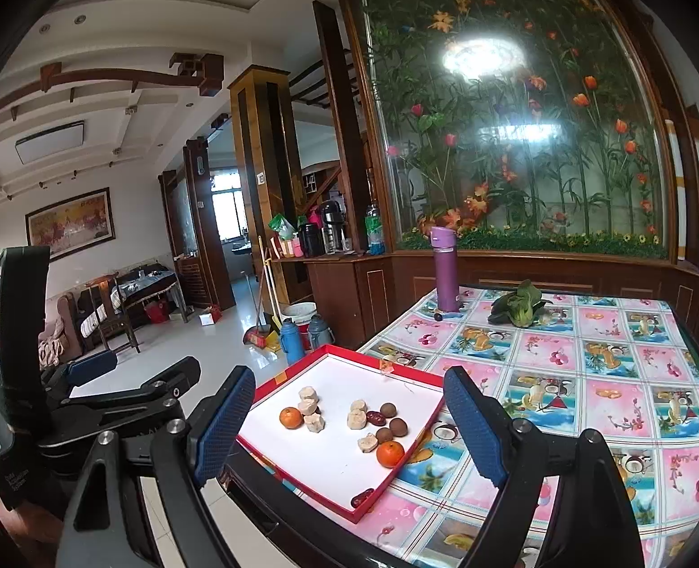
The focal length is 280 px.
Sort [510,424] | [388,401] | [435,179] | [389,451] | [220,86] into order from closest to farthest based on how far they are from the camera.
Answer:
[510,424] → [389,451] → [388,401] → [435,179] → [220,86]

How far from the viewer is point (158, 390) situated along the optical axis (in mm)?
109

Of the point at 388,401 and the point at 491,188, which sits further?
the point at 491,188

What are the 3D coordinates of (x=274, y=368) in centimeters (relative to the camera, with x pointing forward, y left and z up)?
(193.8, 55.9, -62.6)

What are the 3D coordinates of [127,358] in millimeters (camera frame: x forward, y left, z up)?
(2308, 2526, -823)

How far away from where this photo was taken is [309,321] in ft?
6.585

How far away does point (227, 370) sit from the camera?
77.58 inches

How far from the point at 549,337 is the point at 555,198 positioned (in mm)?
1068

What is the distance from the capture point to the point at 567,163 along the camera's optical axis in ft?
3.272

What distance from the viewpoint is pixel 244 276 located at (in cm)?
471.3

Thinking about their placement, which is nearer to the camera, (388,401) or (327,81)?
(388,401)

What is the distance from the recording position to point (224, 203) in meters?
5.032

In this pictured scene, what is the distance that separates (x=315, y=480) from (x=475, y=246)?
1.449 metres

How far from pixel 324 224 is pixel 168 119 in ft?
9.821

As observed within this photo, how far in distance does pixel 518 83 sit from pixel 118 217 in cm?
541.5

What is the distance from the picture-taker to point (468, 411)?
0.089m

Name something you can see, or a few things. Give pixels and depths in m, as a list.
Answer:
- table [577, 370]: 0.345 m
- leafy green vegetable [518, 308]: 0.526 m
- purple bottle [445, 270]: 0.677 m
- red tray [280, 379]: 0.453 m

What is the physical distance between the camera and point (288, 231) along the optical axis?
2058mm
